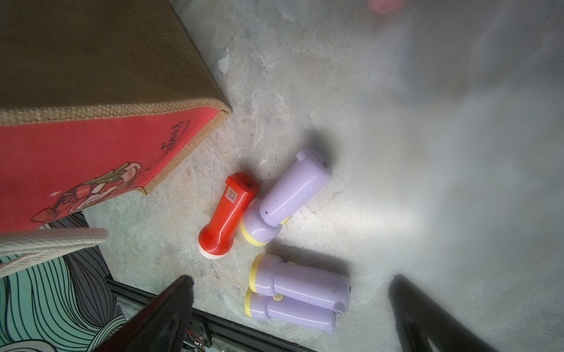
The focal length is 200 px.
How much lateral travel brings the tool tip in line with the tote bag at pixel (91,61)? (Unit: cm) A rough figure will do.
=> 15 left
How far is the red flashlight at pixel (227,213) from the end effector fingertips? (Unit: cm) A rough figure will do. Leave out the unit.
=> 17
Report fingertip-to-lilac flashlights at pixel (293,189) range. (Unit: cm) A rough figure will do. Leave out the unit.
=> 11
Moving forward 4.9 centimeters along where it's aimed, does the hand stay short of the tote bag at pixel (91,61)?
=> Yes.
